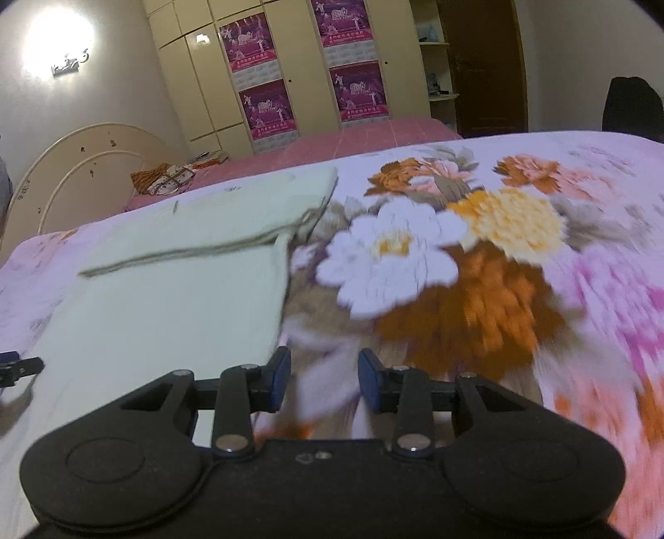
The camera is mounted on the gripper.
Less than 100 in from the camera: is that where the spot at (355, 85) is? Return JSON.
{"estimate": true}

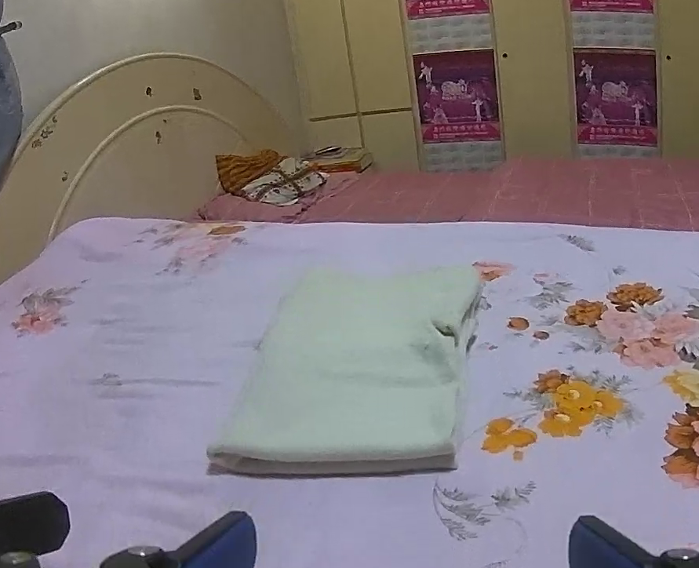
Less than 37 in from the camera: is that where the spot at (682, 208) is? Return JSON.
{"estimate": false}

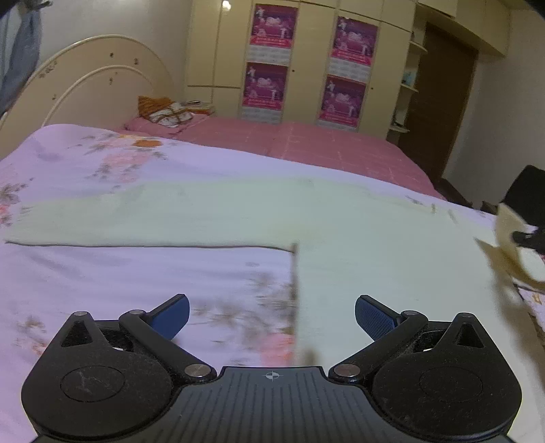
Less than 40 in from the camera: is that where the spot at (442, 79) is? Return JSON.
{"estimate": false}

